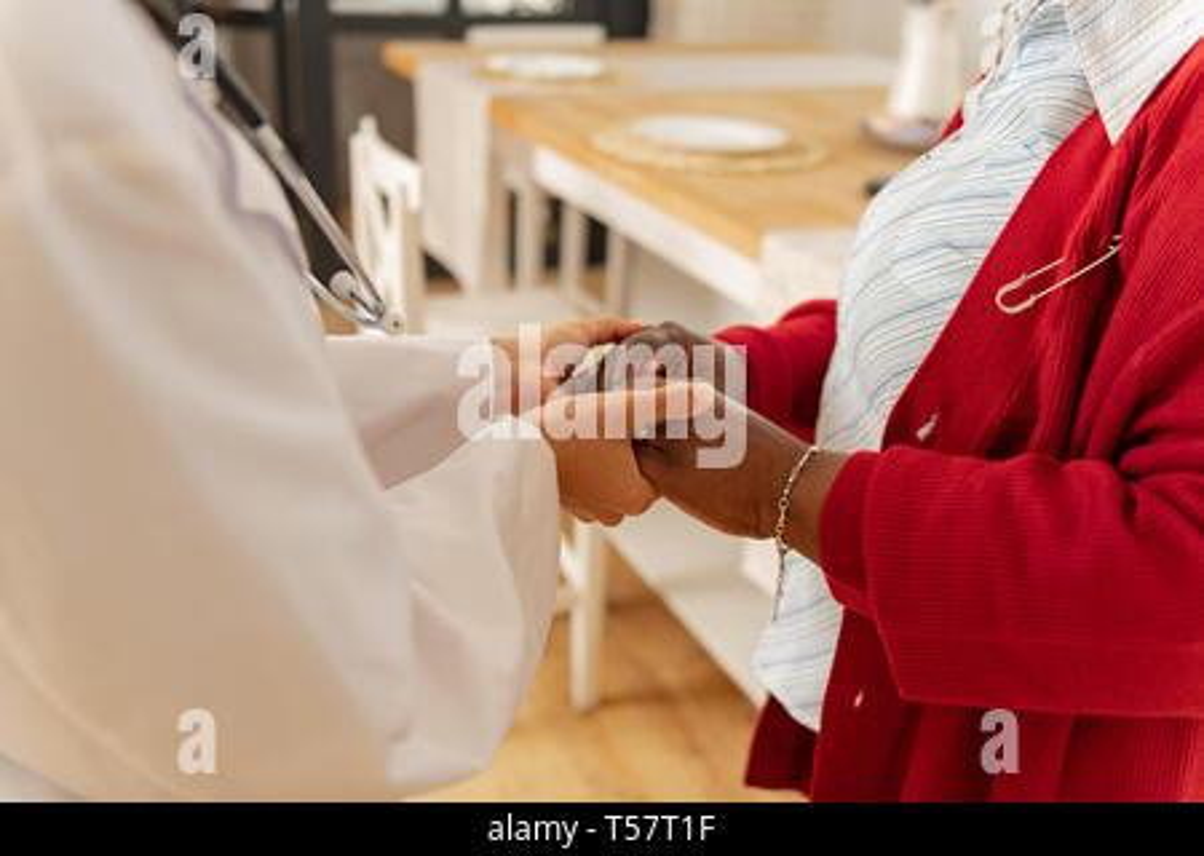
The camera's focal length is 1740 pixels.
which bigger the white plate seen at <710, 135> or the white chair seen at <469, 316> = the white chair
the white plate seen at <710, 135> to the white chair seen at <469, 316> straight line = 0.5m
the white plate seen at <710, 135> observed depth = 2.5m
